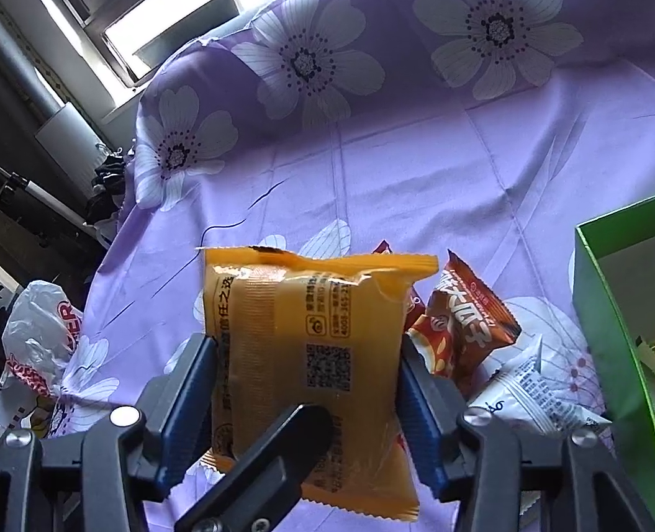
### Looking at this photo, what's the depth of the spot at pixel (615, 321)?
140 millimetres

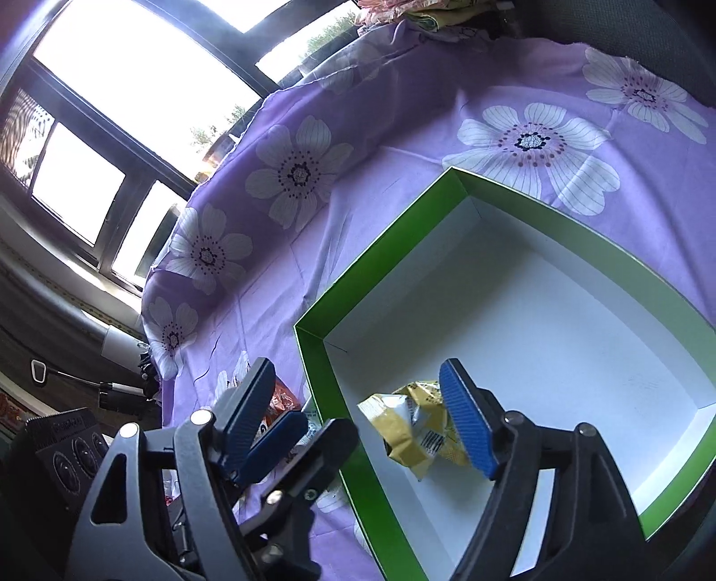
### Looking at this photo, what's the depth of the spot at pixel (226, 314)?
542 millimetres

